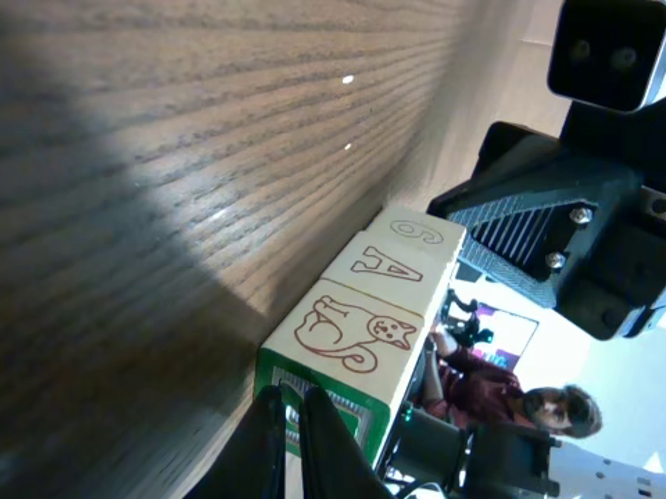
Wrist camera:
Please tell me the depth of point x=447, y=239 as seen from the camera.
(1) 24.9 centimeters (2) 8.4 centimeters (3) 14.5 centimeters
3
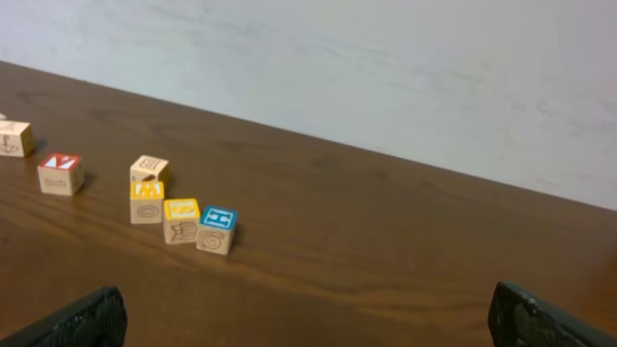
Please tell me the depth of point x=378, y=224 as seen from the camera.
(1) 65.2 centimeters (2) 19.0 centimeters (3) 43.2 centimeters (4) 28.6 centimeters
3
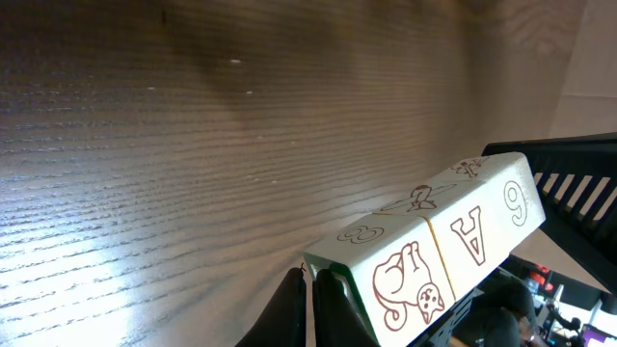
Please tell me the depth of point x=260, y=186 as seen from the camera.
(1) 19.2 centimeters (2) 40.3 centimeters (3) 84.6 centimeters
1
